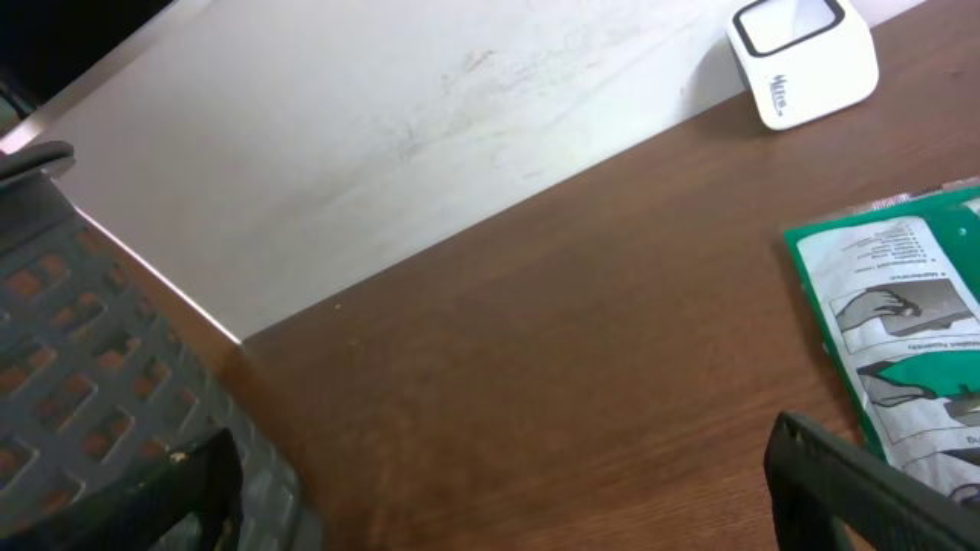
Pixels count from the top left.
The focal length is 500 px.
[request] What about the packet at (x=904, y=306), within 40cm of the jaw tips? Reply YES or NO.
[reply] YES
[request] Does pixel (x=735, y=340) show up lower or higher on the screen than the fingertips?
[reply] higher
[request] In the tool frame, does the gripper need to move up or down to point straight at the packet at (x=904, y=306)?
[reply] down
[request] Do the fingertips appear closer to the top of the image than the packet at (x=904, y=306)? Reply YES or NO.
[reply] NO
